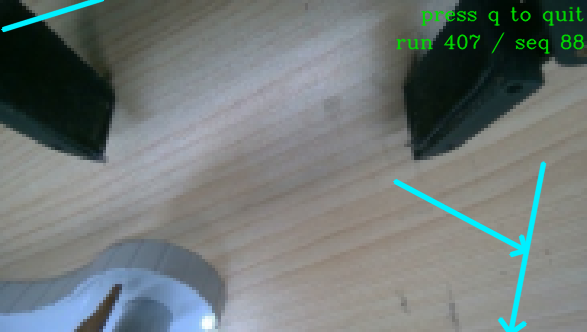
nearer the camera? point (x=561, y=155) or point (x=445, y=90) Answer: point (x=445, y=90)
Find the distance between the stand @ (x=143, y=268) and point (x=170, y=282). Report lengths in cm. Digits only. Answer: 1.1
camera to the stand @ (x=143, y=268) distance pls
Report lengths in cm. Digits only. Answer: 10.7
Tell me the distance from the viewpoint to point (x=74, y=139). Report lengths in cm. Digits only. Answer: 7.1
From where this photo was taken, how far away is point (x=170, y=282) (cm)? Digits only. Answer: 11.0
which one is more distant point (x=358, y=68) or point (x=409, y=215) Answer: point (x=409, y=215)
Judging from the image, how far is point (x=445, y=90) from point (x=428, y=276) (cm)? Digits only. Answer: 9.3
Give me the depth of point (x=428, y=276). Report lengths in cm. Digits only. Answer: 12.8
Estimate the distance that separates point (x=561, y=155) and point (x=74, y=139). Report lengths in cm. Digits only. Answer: 14.9
